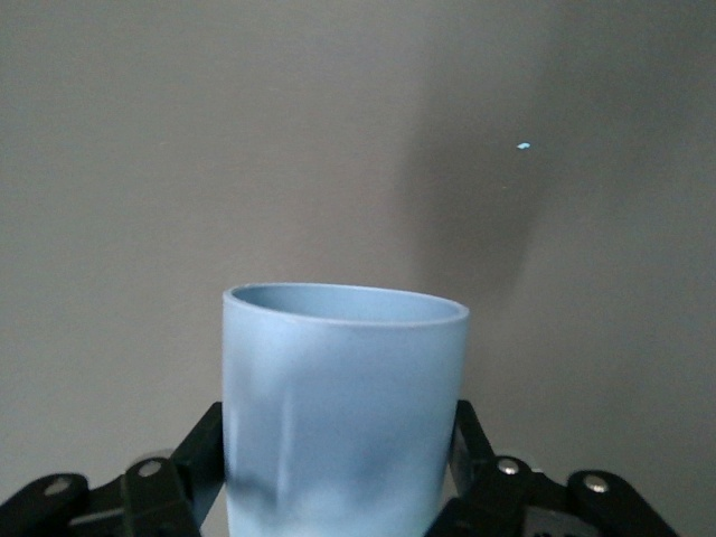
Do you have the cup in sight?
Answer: Yes
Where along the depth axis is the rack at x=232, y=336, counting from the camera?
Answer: No rack in view, so I can't say.
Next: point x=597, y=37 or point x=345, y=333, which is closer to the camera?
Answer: Point x=345, y=333
